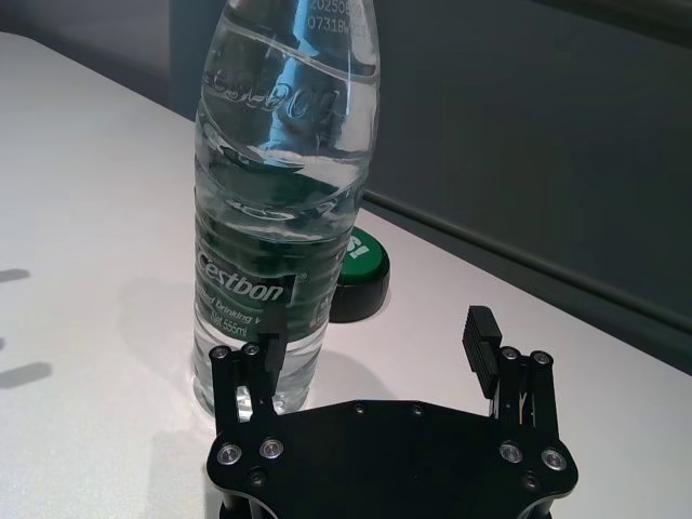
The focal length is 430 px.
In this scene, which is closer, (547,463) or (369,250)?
(547,463)

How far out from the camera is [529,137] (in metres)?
0.63

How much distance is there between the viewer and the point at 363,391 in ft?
0.83

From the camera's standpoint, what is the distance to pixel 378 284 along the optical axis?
0.967ft

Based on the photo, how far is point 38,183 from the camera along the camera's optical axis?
1.116 ft

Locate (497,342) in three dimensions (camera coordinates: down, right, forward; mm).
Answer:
(28, 53, 150)

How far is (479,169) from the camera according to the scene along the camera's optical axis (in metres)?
0.69

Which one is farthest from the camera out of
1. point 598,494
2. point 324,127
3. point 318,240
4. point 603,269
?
point 603,269

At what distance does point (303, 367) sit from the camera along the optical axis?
0.657ft

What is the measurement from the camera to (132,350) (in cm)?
23.7

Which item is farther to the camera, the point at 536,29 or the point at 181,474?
the point at 536,29

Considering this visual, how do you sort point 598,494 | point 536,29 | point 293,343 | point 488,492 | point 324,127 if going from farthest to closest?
point 536,29, point 598,494, point 293,343, point 324,127, point 488,492

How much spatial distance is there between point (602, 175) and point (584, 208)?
5.4 cm

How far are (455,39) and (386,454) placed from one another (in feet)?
2.15

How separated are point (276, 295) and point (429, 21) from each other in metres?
0.62

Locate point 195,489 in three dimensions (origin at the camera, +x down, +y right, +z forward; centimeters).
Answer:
(10.1, -6.9, 18.9)

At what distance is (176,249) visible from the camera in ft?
1.03

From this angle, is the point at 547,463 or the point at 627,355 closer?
the point at 547,463

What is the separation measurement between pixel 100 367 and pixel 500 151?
615 mm

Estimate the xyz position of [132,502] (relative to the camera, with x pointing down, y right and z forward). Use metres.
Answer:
(0.101, -0.092, 0.179)

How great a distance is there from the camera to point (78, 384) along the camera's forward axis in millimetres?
215

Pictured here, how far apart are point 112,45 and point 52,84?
0.12 m
